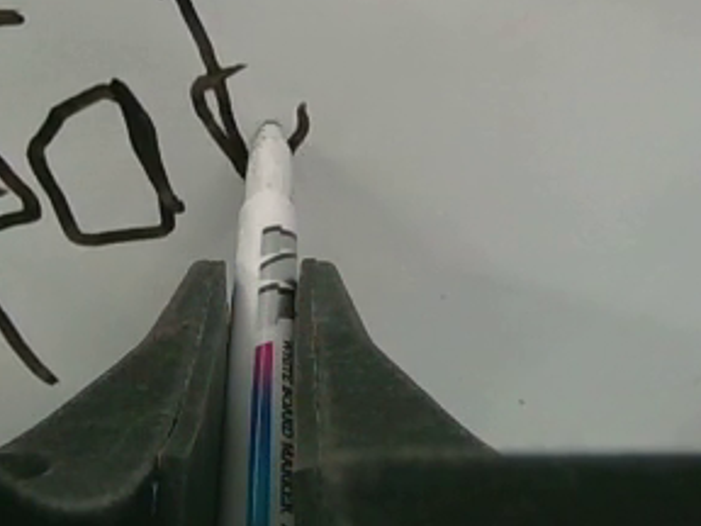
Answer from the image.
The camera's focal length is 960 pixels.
- less depth (the surface at column 597, row 64 vs the white marker at pixel column 261, row 373): The white marker at pixel column 261, row 373.
- d_depth(the surface at column 592, row 130, the surface at column 149, row 64): 3cm.
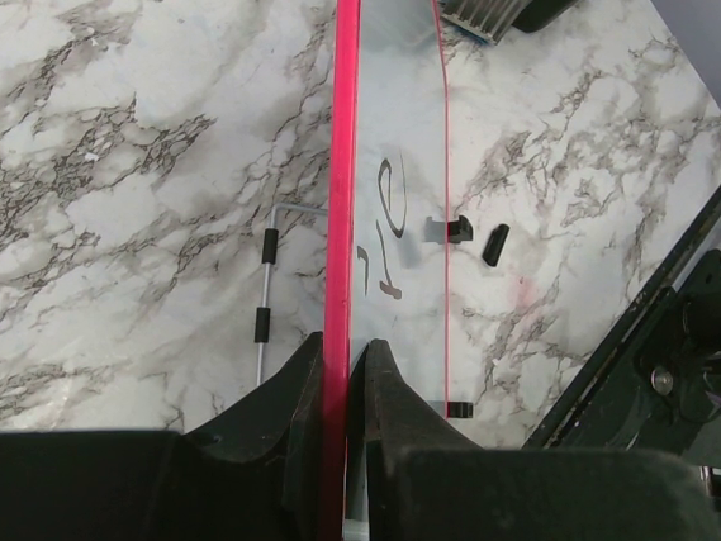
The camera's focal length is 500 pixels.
- less depth (the thin metal rod at pixel column 265, row 313 vs the surface at column 364, row 218): The surface at column 364, row 218.
- d_depth(the surface at column 588, row 46, the surface at column 288, row 183): 17cm.
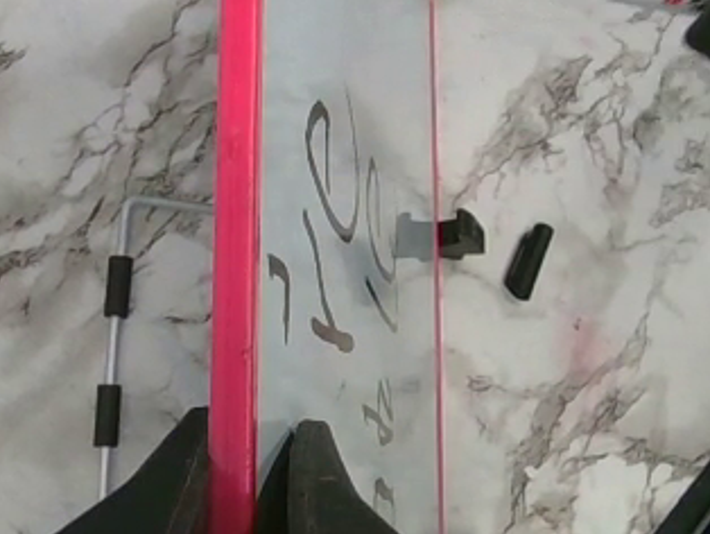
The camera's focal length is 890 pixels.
- less depth (the surface at column 643, row 317 vs the thin metal rod at pixel column 111, row 347): The thin metal rod at pixel column 111, row 347.
- d_depth(the surface at column 480, row 501, the surface at column 261, row 19): 29cm.
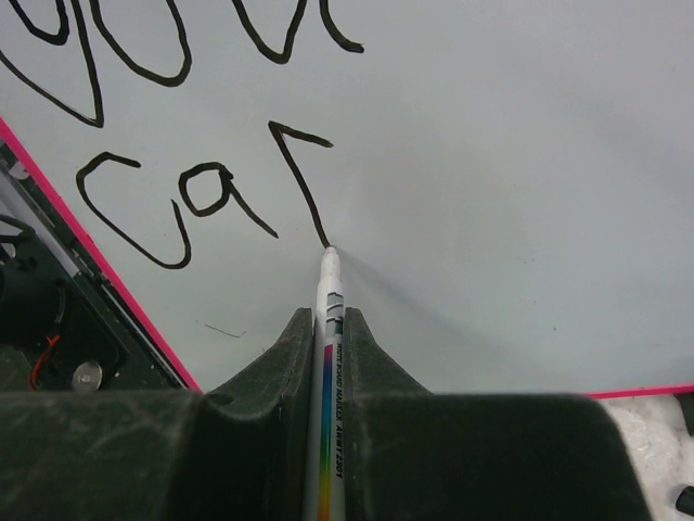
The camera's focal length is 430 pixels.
- less depth (the surface at column 306, row 288 vs the newest stroke at pixel column 304, row 185): The newest stroke at pixel column 304, row 185.
